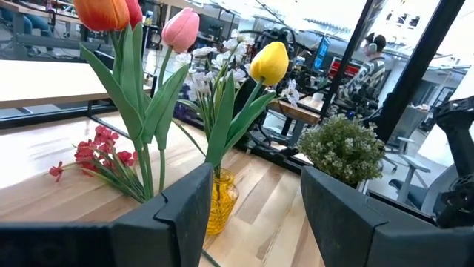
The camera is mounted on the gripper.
Q: Looking through the camera, which side of the yellow tulip located at (269, 64) does the orange tulip located at (104, 15) sit on, right or left?
A: Left
Q: Where should a robot be, right or left of the orange tulip located at (104, 15), to push it away from the side edge of the picture it's nearest?
A: Left
Q: Which side of the thin green stem located at (170, 48) is the yellow tulip located at (269, 64) on, right or left?
A: Right
